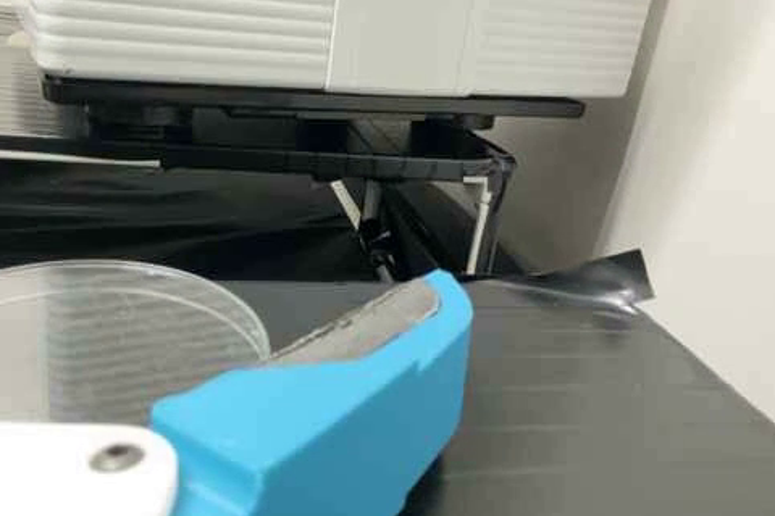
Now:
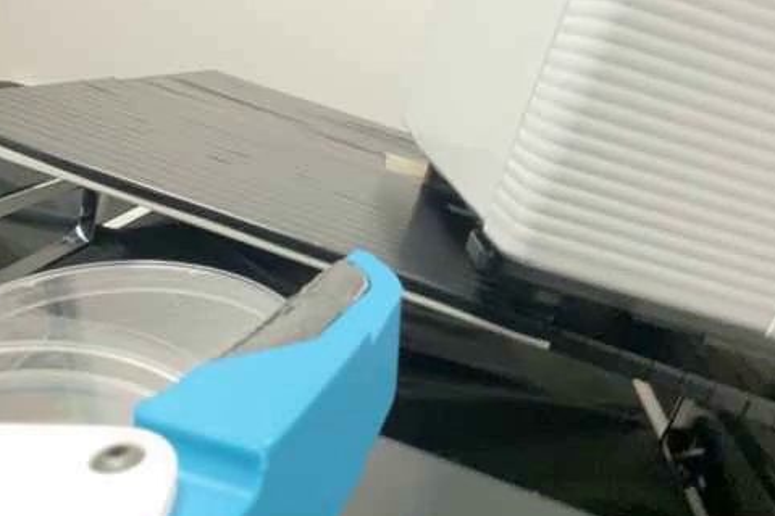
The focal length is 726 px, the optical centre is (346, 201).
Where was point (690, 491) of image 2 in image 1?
[381, 268]
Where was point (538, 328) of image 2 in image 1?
[143, 149]
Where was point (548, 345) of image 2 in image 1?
[158, 163]
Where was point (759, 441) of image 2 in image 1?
[417, 205]
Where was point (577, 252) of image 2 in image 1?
[117, 50]
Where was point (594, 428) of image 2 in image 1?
[299, 244]
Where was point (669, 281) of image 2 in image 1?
[220, 59]
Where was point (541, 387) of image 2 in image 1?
[246, 224]
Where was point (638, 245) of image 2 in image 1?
[177, 29]
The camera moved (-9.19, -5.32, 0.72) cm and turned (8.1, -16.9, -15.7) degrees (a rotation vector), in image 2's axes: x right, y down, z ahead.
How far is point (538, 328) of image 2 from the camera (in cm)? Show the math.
In image 1: (143, 149)
Lens distortion: small
With the camera's turn undone = (143, 149) rotated by (-8.1, 16.9, 15.7) degrees = (367, 229)
Parallax in x = 367 − 538 = -171 px
Pixels from centre = 367 − 346 = 21 px
Depth = (focal length × move right − pixels from centre × move ahead) / parallax = (726 × (-9.19) − 21 × 0.72) / (-171) = (-6671.94 − 15.12) / (-171) = -6687.06 / (-171) = 39.1 cm
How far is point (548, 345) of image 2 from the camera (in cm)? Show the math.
In image 1: (158, 163)
Lens distortion: small
With the camera's turn undone = (158, 163) rotated by (-8.1, 16.9, 15.7) degrees = (377, 246)
Parallax in x = 377 − 548 = -171 px
Pixels from centre = 377 − 346 = 31 px
Depth = (focal length × move right − pixels from centre × move ahead) / parallax = (726 × (-9.19) − 31 × 0.72) / (-171) = (-6671.94 − 22.32) / (-171) = -6694.26 / (-171) = 39.1 cm
